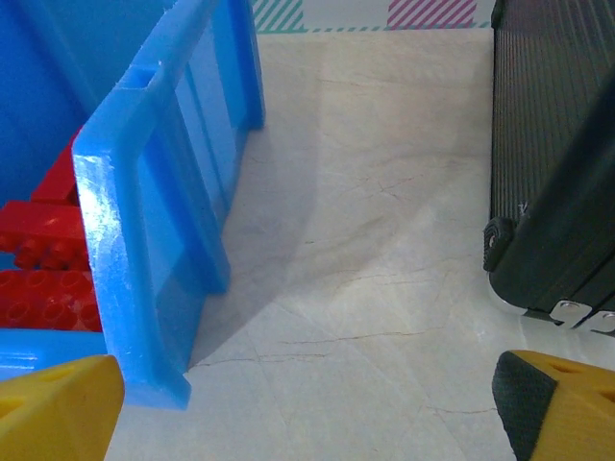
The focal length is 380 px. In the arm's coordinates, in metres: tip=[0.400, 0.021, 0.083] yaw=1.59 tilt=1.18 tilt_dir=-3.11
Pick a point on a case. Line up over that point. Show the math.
Case: pixel (553, 144)
Going straight down, the gripper lands at: (315, 441)
Offset right in the image ~ 0.085 m
Offset up in the image ~ 0.073 m
Image right, in the arm's axes = (cos(yaw), sin(yaw)) = (cos(1.59), sin(1.59)) = (-0.019, 1.000)
Image up, in the arm's axes = (-sin(yaw), cos(yaw)) = (-1.000, -0.019)
Move = offset right * image right + offset up * image up = 0.085 * (-0.019, 1.000) + 0.073 * (-1.000, -0.019) = (-0.075, 0.084) m
Target = tip + move = (0.400, 0.021) + (-0.075, 0.084) = (0.325, 0.105) m
Length of the move = sqrt((-0.075)**2 + 0.084**2) = 0.113 m
Lined up already (within 0.02 m)? 0.113 >= 0.02, so no
